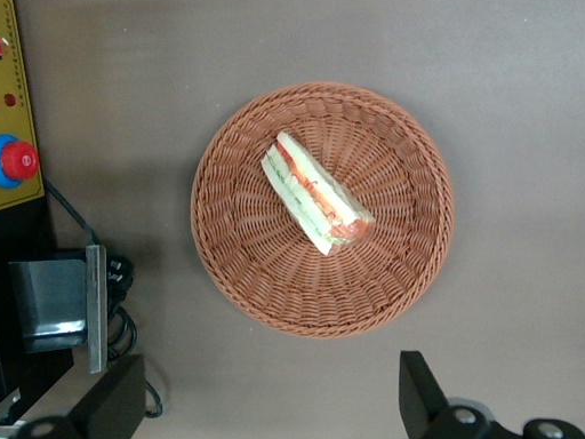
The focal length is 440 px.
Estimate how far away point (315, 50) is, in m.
0.51
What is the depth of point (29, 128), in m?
0.51
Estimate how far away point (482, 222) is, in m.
0.55
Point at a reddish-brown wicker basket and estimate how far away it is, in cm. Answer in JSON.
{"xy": [307, 294], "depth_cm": 54.7}
